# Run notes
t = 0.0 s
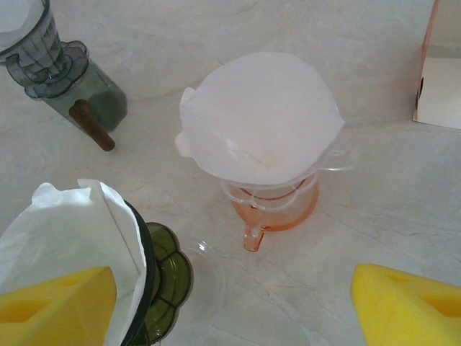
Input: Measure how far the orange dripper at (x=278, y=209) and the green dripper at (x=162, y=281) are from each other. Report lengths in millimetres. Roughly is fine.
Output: approximately 114 millimetres
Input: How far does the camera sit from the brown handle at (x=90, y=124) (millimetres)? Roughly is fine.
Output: approximately 359 millimetres
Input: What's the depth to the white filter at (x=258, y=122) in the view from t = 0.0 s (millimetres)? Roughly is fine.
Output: approximately 216 millimetres
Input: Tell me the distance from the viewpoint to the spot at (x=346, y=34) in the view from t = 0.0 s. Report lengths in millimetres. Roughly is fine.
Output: approximately 419 millimetres
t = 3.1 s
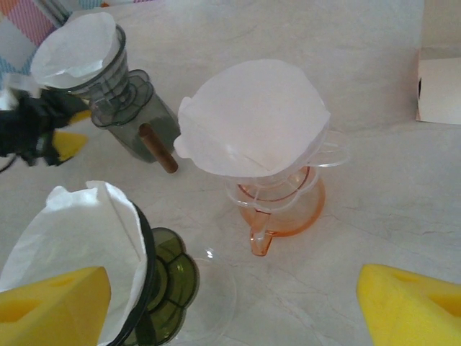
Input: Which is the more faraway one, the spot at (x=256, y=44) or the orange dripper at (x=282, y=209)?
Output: the spot at (x=256, y=44)
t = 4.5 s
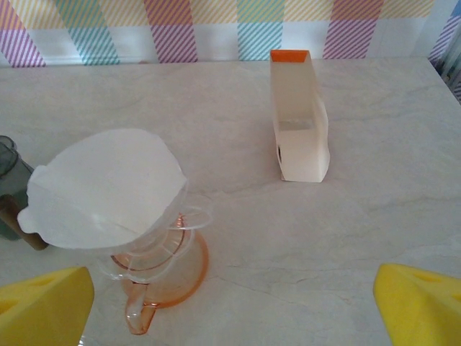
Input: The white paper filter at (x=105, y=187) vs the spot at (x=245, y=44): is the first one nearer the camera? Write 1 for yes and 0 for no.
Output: 1
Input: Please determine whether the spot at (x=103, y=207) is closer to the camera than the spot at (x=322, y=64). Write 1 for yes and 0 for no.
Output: 1
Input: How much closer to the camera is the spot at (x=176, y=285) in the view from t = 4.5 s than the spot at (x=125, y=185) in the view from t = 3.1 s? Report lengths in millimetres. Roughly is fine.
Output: 118 millimetres
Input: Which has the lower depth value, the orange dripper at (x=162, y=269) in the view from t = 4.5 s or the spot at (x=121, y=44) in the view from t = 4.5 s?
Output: the orange dripper at (x=162, y=269) in the view from t = 4.5 s
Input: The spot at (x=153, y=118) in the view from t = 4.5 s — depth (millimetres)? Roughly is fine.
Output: approximately 505 millimetres
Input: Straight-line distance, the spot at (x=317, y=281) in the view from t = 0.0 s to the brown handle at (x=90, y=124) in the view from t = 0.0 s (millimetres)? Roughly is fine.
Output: approximately 331 millimetres
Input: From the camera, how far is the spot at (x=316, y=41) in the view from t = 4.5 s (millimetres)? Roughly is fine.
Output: approximately 565 millimetres
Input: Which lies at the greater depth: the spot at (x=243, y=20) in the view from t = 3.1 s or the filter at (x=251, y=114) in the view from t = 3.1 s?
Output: the spot at (x=243, y=20) in the view from t = 3.1 s
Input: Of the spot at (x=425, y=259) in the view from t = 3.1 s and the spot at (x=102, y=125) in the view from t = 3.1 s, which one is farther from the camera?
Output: the spot at (x=102, y=125) in the view from t = 3.1 s
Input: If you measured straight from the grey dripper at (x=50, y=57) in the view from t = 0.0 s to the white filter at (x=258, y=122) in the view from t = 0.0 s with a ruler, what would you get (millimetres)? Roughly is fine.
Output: approximately 258 millimetres
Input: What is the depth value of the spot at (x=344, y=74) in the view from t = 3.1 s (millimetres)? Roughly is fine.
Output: approximately 410 millimetres
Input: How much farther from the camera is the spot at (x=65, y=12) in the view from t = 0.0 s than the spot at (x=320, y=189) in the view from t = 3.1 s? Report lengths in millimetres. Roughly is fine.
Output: 252 millimetres
